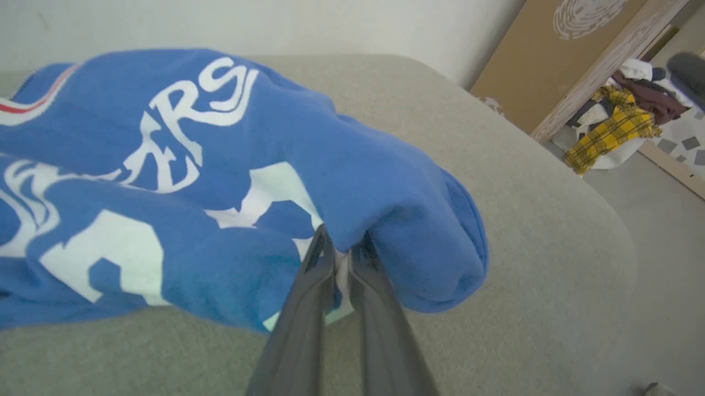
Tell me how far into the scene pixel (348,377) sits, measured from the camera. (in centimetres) 13.1 centimetres
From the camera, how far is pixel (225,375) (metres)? 0.117 metres
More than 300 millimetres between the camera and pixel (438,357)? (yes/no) no
